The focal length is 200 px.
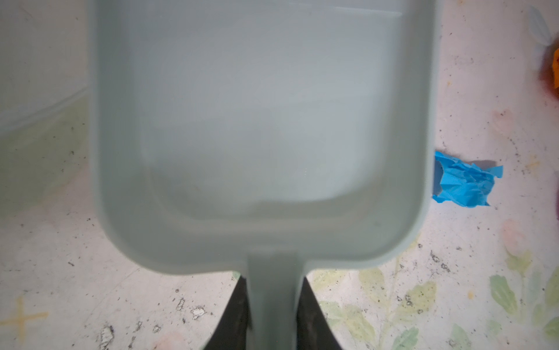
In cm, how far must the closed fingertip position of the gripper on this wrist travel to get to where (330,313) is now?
13.4

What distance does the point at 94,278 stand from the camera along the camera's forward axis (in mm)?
155

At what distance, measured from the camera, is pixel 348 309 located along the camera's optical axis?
0.19 m

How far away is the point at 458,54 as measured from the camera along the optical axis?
233 mm

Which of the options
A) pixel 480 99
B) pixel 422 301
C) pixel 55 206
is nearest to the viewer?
pixel 55 206

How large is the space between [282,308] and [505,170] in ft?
1.07

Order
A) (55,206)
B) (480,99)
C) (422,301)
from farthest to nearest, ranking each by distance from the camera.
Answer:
(480,99)
(422,301)
(55,206)

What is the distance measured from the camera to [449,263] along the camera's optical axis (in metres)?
0.21

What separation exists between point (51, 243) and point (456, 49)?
0.44 m

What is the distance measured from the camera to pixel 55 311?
0.491 ft

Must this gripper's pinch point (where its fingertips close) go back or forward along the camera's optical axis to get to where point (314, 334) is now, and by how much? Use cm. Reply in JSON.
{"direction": "back", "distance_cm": 3.2}

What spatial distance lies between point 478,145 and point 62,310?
0.43m

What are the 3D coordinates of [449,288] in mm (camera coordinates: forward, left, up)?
(213, -192, -121)

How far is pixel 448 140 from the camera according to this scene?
224mm

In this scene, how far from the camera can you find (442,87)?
226 mm

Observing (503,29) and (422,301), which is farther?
(503,29)

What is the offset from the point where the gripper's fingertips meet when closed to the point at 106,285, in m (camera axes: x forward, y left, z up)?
(0.063, 0.132, -0.036)

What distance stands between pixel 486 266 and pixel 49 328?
418mm

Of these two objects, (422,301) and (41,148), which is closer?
(41,148)

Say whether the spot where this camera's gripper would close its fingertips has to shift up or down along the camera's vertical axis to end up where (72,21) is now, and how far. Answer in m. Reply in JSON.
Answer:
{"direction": "up", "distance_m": 0.166}

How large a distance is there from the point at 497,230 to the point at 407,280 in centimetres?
13.1

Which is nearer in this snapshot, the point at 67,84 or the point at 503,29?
the point at 67,84

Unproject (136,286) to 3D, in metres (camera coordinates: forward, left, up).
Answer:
(0.160, 0.111, -0.090)

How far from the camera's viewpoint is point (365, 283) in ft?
0.64

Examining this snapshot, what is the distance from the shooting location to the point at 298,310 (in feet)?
0.24

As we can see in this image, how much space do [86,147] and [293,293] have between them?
0.19 meters

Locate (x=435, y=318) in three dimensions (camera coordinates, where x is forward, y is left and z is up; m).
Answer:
(0.208, -0.172, -0.147)
